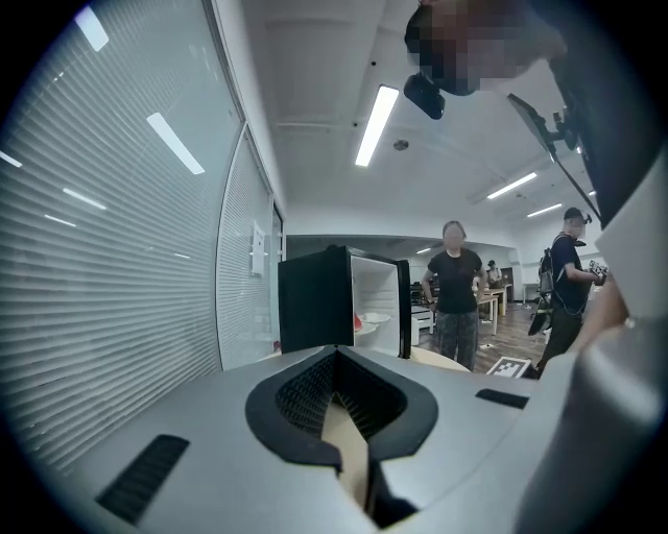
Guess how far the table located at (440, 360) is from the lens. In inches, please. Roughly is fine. about 24 inches
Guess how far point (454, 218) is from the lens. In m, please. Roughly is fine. about 3.48 meters
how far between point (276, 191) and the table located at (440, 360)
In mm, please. about 2516 millimeters
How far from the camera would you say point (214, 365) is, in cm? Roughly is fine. about 64 centimeters
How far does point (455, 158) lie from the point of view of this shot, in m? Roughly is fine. about 2.41 meters
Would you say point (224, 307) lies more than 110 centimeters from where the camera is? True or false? false
